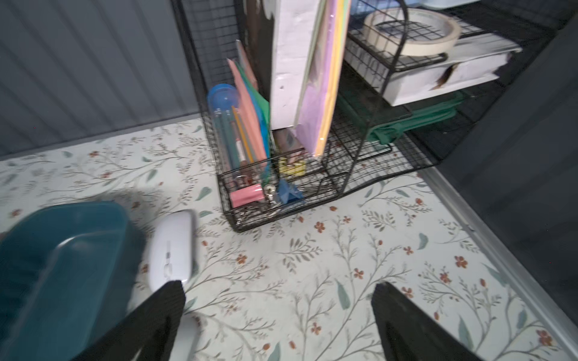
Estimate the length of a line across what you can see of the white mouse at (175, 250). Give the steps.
Physical size ≈ 6.8 cm
Edge pixels: (148, 250), (195, 250)
Apparent size = 195 − 148 = 47 px
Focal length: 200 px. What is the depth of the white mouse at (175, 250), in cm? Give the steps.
Distance from the camera = focal length × physical size / apparent size = 200 × 6.8 / 47 = 28.9 cm
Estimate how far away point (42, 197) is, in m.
0.37
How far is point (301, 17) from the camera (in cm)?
19.4
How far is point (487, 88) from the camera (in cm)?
30.5
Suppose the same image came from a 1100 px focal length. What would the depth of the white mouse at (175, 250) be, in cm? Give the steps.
Distance from the camera = focal length × physical size / apparent size = 1100 × 6.8 / 47 = 159.1 cm
